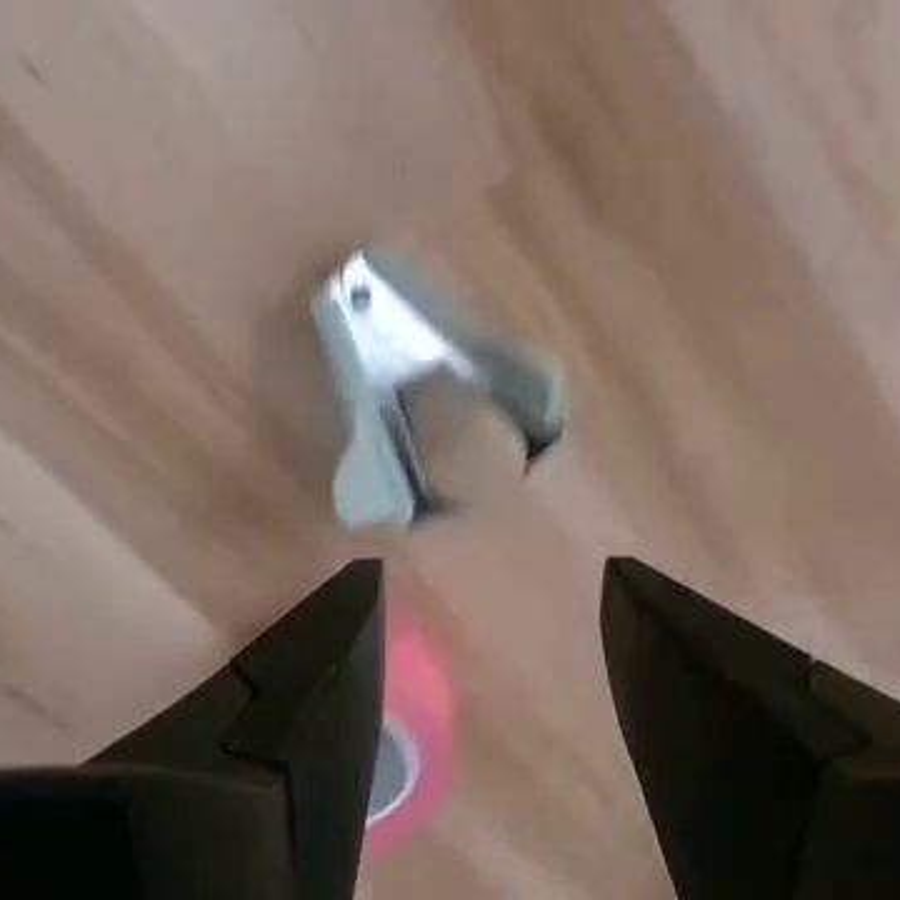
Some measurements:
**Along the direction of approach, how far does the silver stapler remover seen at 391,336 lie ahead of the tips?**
73 mm

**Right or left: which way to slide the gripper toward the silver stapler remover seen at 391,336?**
Left

